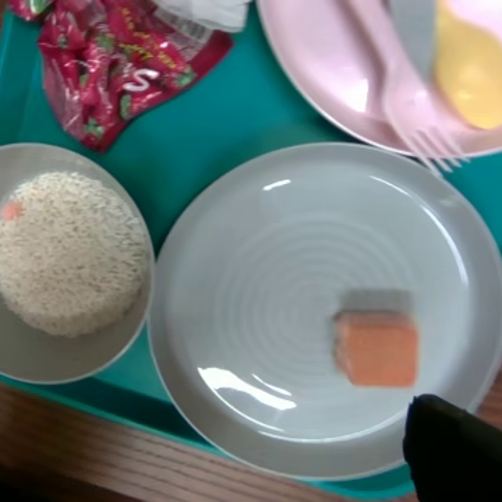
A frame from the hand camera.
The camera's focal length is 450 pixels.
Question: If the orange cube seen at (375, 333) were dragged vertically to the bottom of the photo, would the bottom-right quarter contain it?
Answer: yes

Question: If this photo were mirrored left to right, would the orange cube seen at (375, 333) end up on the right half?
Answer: no

